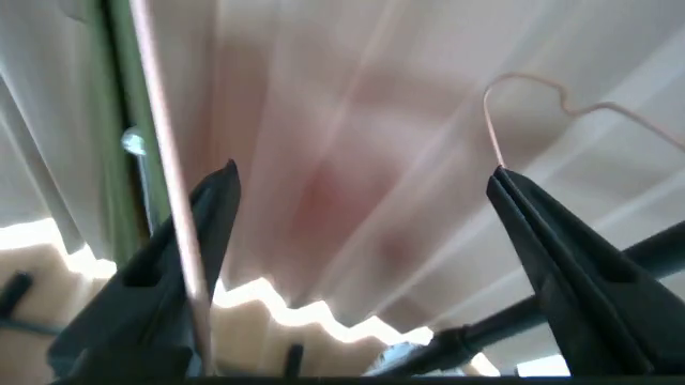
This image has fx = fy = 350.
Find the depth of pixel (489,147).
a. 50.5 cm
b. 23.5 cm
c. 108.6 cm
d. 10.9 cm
a
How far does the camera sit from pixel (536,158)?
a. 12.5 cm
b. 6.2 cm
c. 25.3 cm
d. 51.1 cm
d
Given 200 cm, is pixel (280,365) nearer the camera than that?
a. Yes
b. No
a
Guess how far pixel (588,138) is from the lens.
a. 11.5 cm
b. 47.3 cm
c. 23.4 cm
b
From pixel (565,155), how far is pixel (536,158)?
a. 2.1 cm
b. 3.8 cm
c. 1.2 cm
b
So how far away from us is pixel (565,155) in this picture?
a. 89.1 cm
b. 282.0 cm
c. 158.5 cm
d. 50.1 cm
d
